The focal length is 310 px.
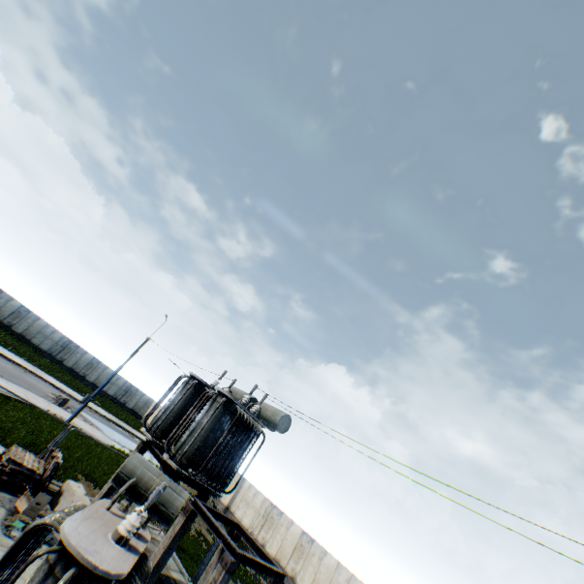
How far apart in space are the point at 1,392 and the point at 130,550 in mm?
19311

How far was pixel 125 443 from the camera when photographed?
98.4 feet

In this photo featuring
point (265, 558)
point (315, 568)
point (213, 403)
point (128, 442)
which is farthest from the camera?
point (128, 442)

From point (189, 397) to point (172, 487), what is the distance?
548cm

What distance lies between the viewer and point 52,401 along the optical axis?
2544 centimetres

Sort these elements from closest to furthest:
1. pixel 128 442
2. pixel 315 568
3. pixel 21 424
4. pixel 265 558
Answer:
1. pixel 265 558
2. pixel 21 424
3. pixel 315 568
4. pixel 128 442

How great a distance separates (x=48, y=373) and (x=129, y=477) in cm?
3458

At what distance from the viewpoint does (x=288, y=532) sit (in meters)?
25.9

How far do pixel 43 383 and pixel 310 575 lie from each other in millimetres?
27835

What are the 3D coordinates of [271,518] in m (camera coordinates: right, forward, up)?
(-1.84, 27.36, -19.76)

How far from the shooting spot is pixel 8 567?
5.47 m

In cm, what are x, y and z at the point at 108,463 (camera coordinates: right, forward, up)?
(-1153, 1957, -1077)

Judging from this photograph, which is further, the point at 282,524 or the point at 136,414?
the point at 136,414

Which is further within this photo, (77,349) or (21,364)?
(77,349)

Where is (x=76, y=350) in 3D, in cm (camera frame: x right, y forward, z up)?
(-2983, 4280, -808)

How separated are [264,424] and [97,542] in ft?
26.8

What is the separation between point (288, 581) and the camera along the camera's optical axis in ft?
76.8

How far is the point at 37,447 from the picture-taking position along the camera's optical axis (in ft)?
48.6

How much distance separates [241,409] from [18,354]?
106 feet

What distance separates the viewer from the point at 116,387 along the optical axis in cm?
4644

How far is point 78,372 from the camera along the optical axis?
43.1 metres

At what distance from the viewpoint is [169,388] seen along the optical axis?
44.6 ft
